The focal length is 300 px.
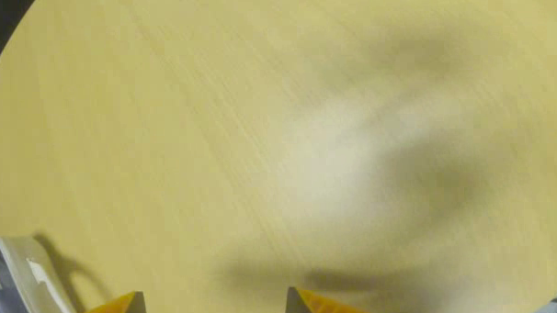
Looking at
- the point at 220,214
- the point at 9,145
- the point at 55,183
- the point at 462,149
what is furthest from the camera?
the point at 9,145

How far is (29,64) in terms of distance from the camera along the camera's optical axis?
0.976ft

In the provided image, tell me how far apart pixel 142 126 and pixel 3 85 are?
1.289 feet

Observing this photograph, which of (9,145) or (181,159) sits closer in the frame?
(181,159)

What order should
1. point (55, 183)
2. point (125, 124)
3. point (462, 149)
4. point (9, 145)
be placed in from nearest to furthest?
1. point (462, 149)
2. point (125, 124)
3. point (55, 183)
4. point (9, 145)

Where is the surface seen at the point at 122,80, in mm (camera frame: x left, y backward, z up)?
(137, -233, 82)

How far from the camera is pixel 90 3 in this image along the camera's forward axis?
25.9cm

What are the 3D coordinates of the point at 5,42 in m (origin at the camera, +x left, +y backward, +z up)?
(0.613, -0.420, 0.334)

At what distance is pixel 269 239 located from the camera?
186 millimetres

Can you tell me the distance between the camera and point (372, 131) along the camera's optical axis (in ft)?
0.562

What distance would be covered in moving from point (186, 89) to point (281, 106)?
0.077 metres

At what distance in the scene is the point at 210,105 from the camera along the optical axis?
0.670 feet

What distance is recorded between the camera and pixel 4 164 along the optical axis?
321 millimetres

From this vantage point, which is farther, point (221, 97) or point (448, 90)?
point (221, 97)

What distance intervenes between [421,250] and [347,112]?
10.5cm

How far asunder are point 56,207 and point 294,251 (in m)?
0.276

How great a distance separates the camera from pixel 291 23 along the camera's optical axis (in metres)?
0.189

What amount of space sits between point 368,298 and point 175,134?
0.190m

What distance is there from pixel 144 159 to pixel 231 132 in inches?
3.19

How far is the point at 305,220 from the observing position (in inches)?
7.08

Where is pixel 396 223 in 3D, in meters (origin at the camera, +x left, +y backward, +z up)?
(-0.073, -0.164, -0.043)

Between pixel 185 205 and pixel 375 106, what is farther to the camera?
pixel 185 205

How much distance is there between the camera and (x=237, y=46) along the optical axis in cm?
19.9
